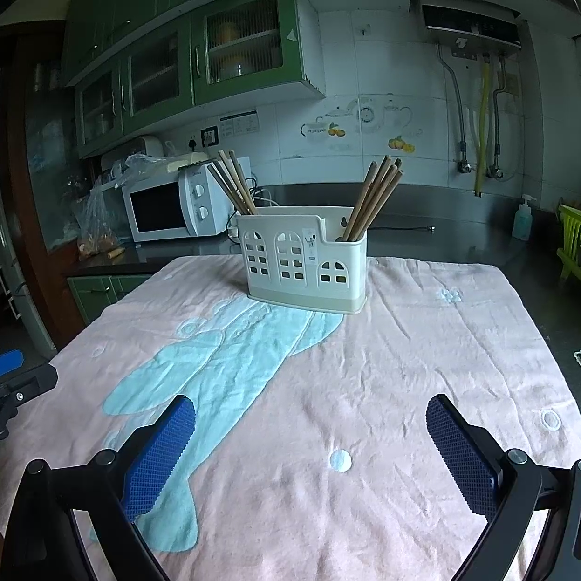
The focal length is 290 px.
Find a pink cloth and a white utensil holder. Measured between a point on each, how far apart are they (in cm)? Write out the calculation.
Pink cloth: at (290, 529), depth ≈ 17.2 cm
White utensil holder: at (295, 261), depth ≈ 40.4 cm
Gap across the image ≈ 23.8 cm
Depth gap = 40.4 - 17.2 = 23.2 cm
Distance = sqrt(gap across the image^2 + depth gap^2) = sqrt(23.8^2 + 23.2^2) = 33.2 cm
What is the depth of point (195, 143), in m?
1.047
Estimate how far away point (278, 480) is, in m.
0.211
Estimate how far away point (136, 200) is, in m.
0.877
